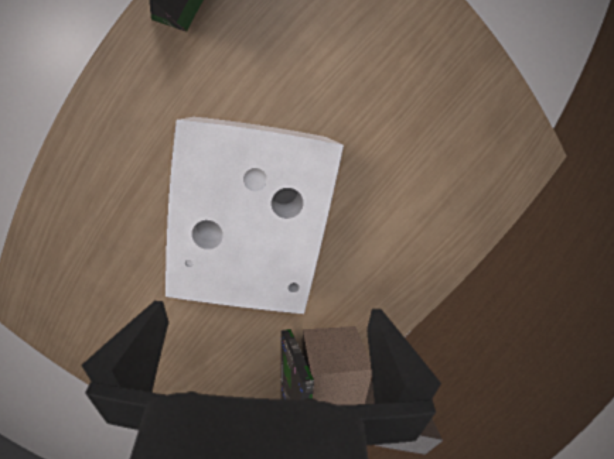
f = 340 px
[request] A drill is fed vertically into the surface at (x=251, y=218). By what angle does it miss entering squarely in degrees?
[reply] 0 deg
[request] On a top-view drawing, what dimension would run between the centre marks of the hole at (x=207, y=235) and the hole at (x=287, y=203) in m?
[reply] 0.059 m
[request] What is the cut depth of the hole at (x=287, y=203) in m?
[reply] 0.035 m
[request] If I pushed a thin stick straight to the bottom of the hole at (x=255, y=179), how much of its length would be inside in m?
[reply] 0.005 m
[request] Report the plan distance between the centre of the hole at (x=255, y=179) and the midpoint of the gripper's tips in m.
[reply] 0.042 m
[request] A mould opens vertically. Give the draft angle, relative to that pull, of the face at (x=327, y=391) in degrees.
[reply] 90 deg
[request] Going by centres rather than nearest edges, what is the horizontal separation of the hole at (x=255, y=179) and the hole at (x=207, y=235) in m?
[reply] 0.051 m
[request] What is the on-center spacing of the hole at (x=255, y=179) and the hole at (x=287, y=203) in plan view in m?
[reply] 0.027 m
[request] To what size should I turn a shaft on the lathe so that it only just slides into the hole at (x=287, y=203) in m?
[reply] 0.022 m
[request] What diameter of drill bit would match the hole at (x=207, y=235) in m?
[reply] 0.022 m
